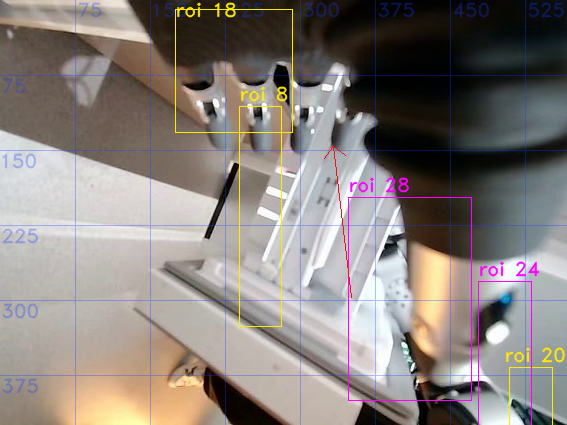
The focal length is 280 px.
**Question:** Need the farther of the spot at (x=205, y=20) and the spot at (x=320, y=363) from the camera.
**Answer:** The spot at (x=320, y=363).

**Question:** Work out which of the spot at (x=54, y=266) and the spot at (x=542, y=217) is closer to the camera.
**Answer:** The spot at (x=542, y=217).

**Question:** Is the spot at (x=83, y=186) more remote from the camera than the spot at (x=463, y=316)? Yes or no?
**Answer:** Yes.

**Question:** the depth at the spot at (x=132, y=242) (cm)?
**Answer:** About 77.8 cm.

